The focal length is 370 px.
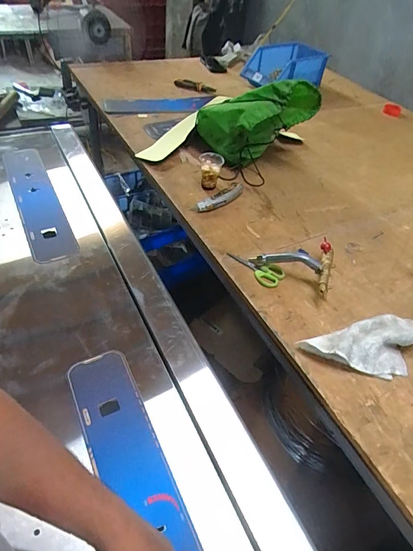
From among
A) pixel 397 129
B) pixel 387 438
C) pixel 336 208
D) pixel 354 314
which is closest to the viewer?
pixel 387 438

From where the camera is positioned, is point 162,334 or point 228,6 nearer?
point 162,334

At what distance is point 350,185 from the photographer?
1.07 metres

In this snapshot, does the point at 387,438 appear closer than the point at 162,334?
Yes

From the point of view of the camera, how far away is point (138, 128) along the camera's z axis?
1242mm

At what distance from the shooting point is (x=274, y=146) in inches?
46.12

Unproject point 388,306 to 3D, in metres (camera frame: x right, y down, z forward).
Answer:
(0.368, 0.062, 0.749)

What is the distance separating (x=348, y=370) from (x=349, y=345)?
4.3 centimetres

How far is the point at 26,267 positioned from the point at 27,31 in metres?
1.89

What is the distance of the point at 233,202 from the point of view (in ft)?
3.09

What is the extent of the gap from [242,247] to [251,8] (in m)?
2.17

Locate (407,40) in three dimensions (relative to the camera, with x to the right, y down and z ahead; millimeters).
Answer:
(804, -942, 1485)

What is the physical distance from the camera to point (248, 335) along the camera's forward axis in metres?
1.27

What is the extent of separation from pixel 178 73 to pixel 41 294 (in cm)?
119.8

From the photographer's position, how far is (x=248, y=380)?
49.34 inches

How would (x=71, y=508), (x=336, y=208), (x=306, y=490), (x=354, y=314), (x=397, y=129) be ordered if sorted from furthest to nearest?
(x=397, y=129), (x=306, y=490), (x=336, y=208), (x=354, y=314), (x=71, y=508)

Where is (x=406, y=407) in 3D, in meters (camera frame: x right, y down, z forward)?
(0.322, 0.212, 0.596)

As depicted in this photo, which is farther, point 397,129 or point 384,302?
point 397,129

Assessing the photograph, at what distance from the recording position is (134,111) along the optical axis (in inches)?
51.75

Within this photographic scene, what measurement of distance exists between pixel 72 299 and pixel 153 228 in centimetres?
97.9

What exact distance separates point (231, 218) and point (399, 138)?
2.707 ft

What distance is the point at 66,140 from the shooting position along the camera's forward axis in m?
1.15

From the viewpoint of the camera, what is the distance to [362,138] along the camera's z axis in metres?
1.32
